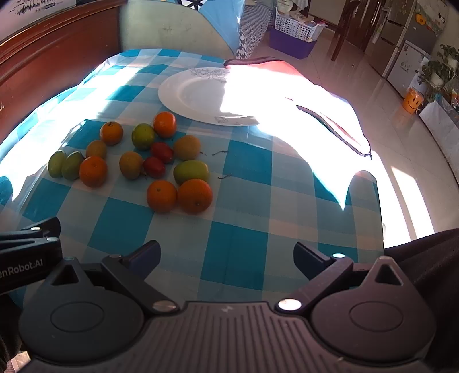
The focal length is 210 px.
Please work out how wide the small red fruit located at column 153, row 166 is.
0.8 in

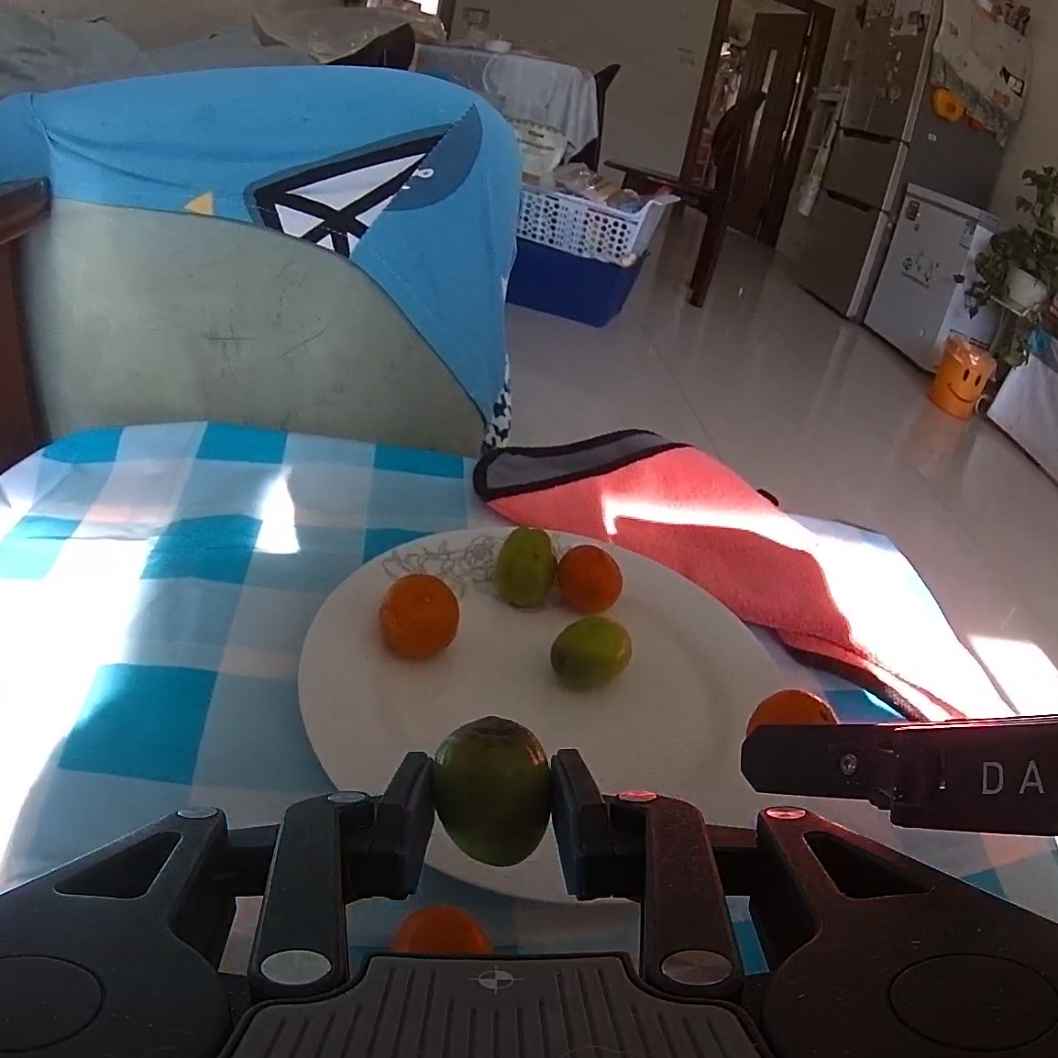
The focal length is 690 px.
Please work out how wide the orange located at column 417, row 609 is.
1.3 in

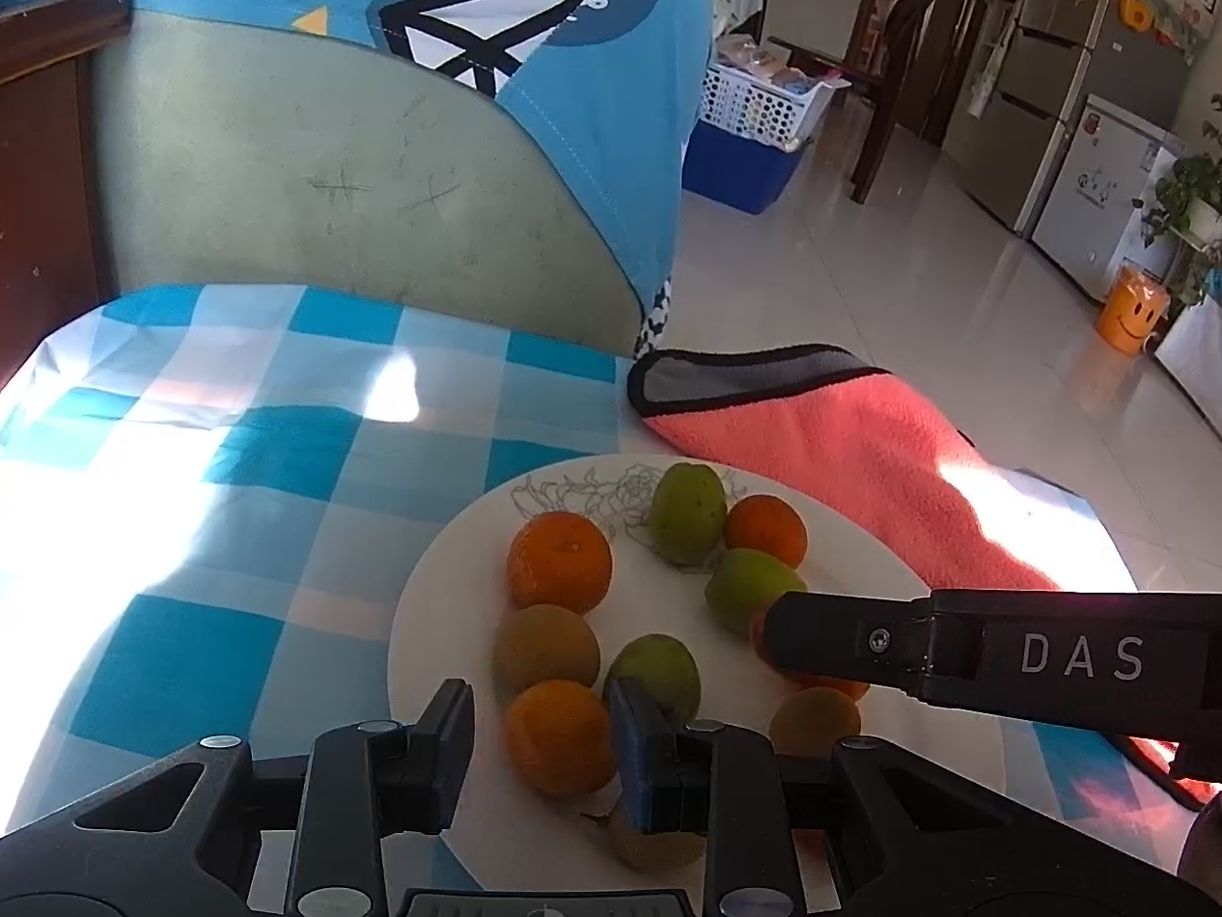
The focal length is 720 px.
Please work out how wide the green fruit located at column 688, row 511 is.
1.0 in

